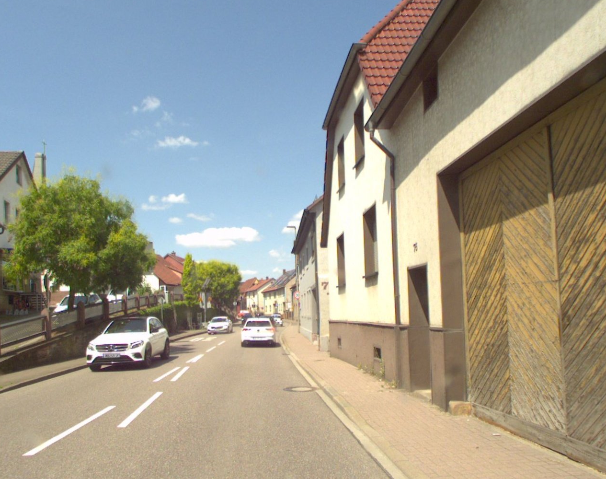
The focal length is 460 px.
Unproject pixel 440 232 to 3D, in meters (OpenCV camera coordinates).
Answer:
(1.93, -0.06, 7.17)

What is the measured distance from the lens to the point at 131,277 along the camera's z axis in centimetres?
2060

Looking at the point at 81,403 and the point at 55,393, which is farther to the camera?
the point at 55,393

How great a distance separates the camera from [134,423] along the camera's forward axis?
20.1 ft

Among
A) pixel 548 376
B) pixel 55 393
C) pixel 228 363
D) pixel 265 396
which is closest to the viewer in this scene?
pixel 548 376

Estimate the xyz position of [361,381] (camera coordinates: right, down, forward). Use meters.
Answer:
(1.18, 2.93, 9.59)

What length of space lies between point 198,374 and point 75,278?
8197 mm

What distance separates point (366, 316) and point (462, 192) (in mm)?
4888

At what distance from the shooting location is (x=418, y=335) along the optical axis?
8356mm

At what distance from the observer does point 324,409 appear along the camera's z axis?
736 centimetres

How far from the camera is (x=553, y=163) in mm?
5228

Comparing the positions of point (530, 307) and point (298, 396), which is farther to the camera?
point (298, 396)

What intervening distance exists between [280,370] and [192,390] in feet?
13.9

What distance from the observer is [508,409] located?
5848 millimetres

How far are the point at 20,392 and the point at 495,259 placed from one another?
31.8 feet

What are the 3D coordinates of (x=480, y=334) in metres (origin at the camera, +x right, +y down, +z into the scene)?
(2.34, 1.30, 6.52)

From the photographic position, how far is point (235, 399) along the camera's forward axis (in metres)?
8.23

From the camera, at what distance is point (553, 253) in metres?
5.18

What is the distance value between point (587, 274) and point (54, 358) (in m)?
15.6

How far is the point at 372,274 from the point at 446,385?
4.76m

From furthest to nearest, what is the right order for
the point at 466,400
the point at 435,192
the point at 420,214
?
the point at 420,214
the point at 435,192
the point at 466,400

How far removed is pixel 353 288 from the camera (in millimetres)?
12808

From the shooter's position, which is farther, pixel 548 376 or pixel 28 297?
pixel 28 297
